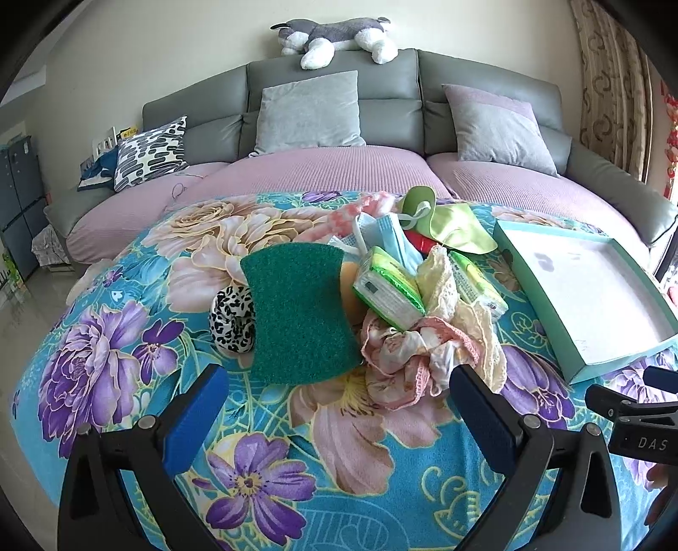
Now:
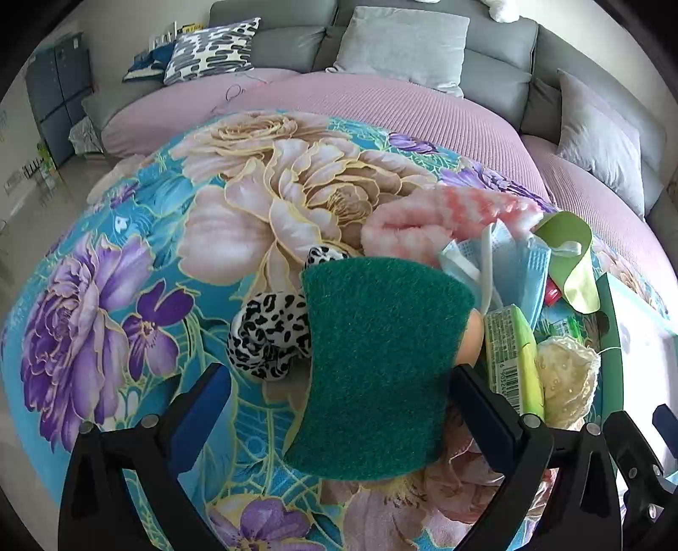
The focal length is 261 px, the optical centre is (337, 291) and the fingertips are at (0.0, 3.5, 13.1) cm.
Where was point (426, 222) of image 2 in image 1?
[323, 235]
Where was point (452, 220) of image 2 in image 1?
[336, 226]
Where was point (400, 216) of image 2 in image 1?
[307, 238]
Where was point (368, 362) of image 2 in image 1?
[284, 296]
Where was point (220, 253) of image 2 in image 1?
[197, 294]
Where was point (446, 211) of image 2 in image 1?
[332, 223]
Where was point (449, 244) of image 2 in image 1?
[332, 239]
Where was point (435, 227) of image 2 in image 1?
[328, 235]
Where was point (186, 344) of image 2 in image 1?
[182, 350]
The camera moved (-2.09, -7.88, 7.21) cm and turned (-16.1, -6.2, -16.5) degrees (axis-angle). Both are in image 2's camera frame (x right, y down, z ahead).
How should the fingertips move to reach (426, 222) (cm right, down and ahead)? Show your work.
Same point in image 1: (323, 235)
Lens distortion: small
With the camera's turn undone = (323, 235) rotated by (16.1, 6.2, 16.5) degrees = (381, 154)
Shift in y = 154 - 222 = -68 px
Pixels from centre = 154 - 291 = -137 px
Depth = (focal length * move down - pixels from centre * move ahead) / shift = (261 * (-7.88) - (-137) * 7.21) / (-68) = (-2056.68 - (-987.77)) / (-68) = -1068.91 / (-68) = 15.7 cm
Right of the camera ~ 5.7 cm
Down from the camera ~ -4.5 cm
Offset = (right, down, depth) - fingertips = (5.7, -4.5, 15.7) - (0.0, 3.5, 13.1) = (5.7, -8.0, 2.6) cm
Between the fingers? no
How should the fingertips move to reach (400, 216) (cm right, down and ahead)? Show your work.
Same point in image 1: (307, 238)
Lens distortion: small
With the camera's turn undone = (307, 238) rotated by (16.1, 6.2, 16.5) degrees = (363, 153)
Shift in y = 153 - 216 = -63 px
Pixels from centre = 153 - 291 = -138 px
Depth = (focal length * move down - pixels from centre * move ahead) / shift = (261 * (-7.88) - (-138) * 7.21) / (-63) = (-2056.68 - (-994.98)) / (-63) = -1061.7 / (-63) = 16.9 cm
Right of the camera ~ 4.2 cm
Down from the camera ~ -5.1 cm
Offset = (right, down, depth) - fingertips = (4.2, -5.1, 16.9) - (0.0, 3.5, 13.1) = (4.2, -8.6, 3.8) cm
Between the fingers? no
